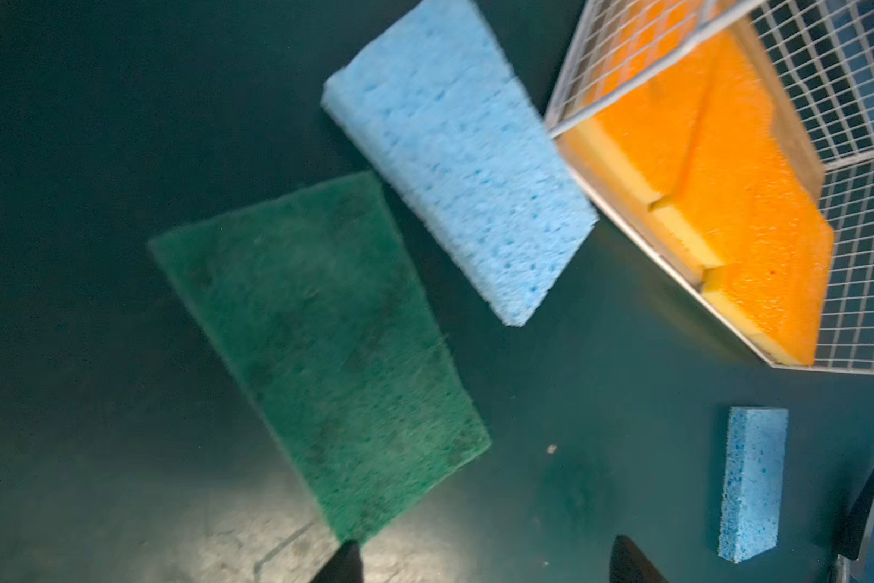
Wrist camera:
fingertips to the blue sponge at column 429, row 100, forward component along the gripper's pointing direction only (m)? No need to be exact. ~0.11 m.
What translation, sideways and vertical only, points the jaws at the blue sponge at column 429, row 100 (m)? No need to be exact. 0.02 m left, 0.10 m up.
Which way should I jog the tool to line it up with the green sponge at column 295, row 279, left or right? Left.
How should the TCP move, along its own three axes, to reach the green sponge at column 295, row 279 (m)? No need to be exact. 0.07 m left, 0.04 m up, 0.07 m forward.
